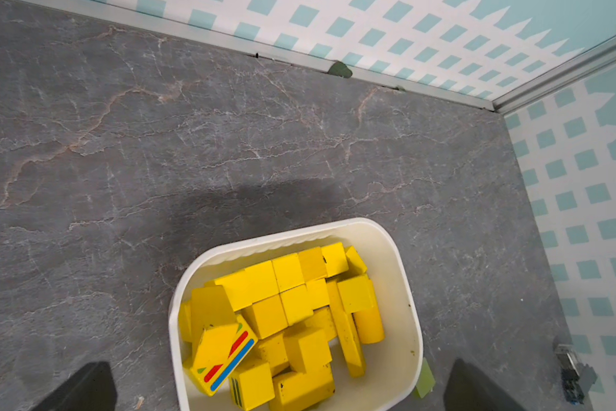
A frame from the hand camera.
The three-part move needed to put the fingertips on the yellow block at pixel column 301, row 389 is 2.3 centimetres to the right, 20.6 centimetres down and 14.0 centimetres forward.
